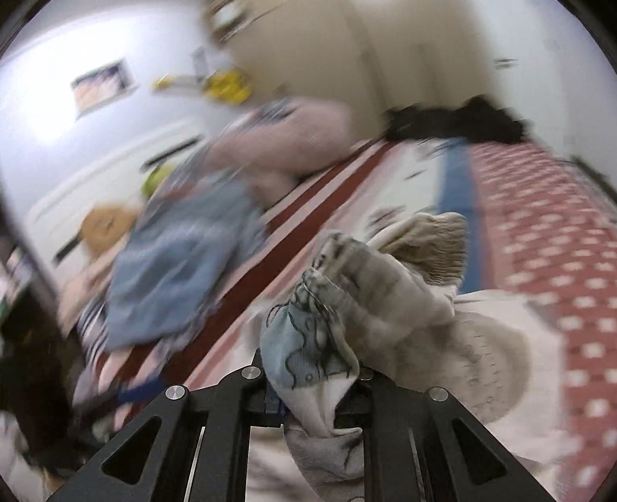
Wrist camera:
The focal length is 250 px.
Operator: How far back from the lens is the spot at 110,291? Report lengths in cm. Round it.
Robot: approx. 42 centimetres
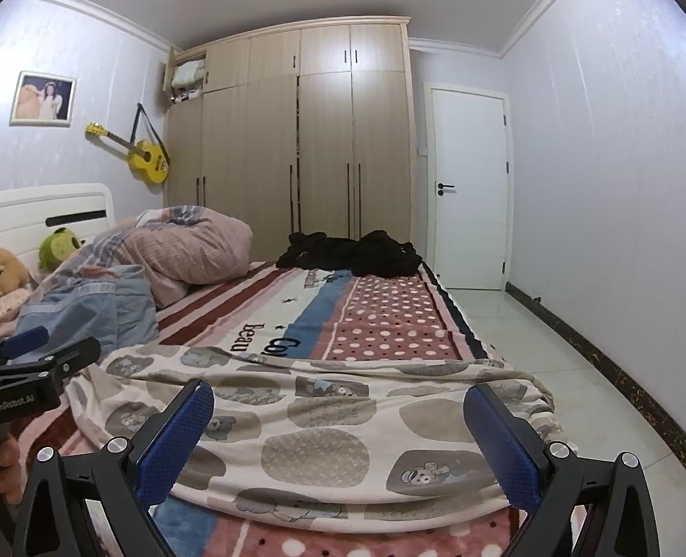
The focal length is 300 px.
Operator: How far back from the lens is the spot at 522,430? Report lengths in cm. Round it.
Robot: approx. 7 centimetres
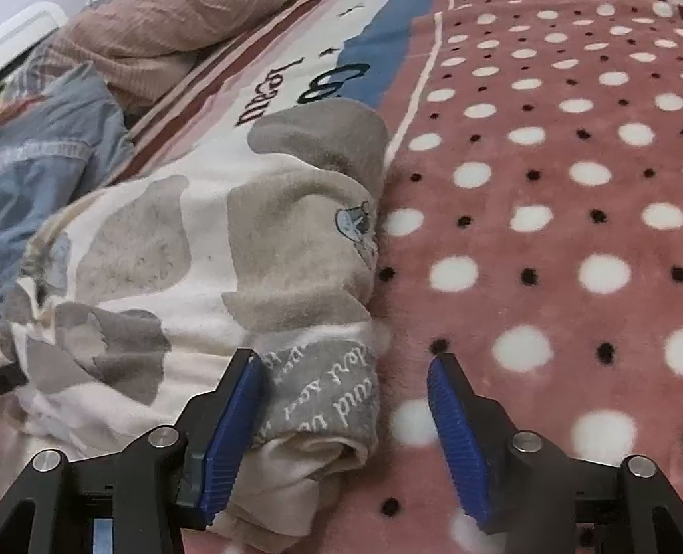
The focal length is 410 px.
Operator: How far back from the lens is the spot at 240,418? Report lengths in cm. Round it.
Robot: approx. 9 centimetres
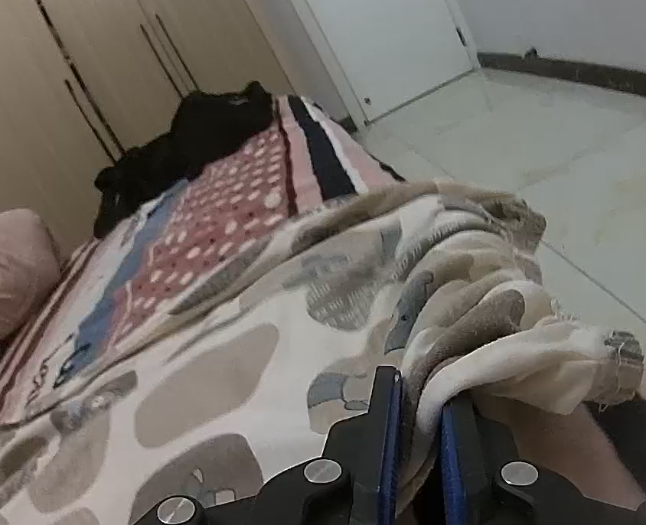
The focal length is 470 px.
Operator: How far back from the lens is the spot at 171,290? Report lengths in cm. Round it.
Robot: approx. 50 centimetres
